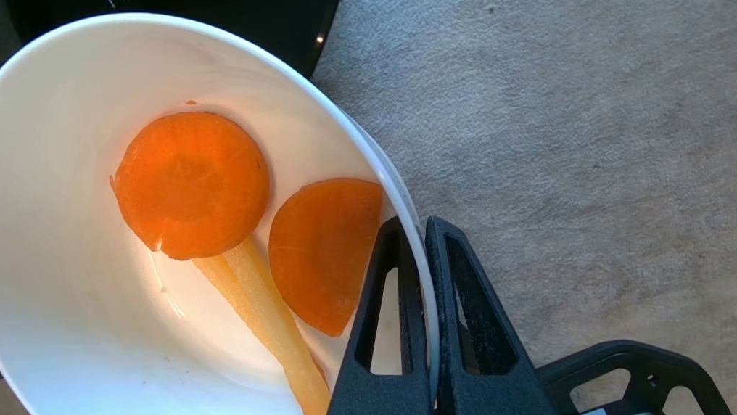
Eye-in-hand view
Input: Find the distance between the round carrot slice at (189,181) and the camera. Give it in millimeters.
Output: 128 millimetres, roughly.
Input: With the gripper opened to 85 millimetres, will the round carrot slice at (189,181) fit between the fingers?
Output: Yep.
